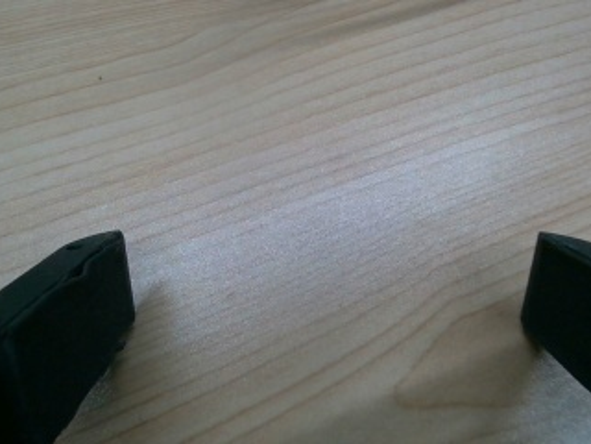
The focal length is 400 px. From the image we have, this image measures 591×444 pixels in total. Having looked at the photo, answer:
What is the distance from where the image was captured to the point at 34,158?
0.116 metres

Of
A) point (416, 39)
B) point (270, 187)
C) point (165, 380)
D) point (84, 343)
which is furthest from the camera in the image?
point (416, 39)

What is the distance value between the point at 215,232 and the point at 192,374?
36 millimetres

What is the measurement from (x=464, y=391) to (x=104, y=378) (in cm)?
8.1

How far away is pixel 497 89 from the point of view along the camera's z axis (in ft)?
0.429

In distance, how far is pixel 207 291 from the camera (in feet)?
0.326

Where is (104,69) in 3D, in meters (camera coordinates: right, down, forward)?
(-0.064, -0.051, 0.132)

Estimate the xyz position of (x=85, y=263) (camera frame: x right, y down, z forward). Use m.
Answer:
(-0.037, 0.007, 0.070)

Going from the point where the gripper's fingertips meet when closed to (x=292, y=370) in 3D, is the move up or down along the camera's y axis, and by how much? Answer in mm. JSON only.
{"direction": "down", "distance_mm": 26}

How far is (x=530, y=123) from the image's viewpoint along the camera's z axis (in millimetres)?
125

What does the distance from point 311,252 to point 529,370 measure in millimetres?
57

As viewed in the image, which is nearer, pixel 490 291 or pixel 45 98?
pixel 490 291

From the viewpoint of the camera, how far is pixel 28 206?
0.356ft

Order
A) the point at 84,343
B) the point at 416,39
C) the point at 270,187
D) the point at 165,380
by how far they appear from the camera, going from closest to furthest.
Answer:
the point at 84,343 → the point at 165,380 → the point at 270,187 → the point at 416,39

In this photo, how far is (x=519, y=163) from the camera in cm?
11.8

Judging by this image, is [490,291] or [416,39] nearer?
[490,291]

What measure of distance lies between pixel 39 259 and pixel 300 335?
0.070 m

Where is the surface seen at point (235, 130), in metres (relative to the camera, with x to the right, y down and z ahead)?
(-0.018, -0.028, 0.121)

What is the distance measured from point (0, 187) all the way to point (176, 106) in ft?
0.180

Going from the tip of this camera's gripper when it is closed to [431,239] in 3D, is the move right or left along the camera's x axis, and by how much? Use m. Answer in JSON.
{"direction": "right", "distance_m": 0.029}

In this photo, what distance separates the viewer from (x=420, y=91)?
0.426ft

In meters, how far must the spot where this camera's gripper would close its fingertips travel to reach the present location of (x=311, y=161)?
0.025

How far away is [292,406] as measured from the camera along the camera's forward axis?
8.8 centimetres

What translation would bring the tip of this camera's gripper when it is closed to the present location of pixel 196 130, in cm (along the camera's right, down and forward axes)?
(-3.7, -3.5, 0.7)

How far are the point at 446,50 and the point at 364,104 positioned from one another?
0.127ft

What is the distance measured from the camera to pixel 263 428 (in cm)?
8.6

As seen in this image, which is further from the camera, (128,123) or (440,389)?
(128,123)
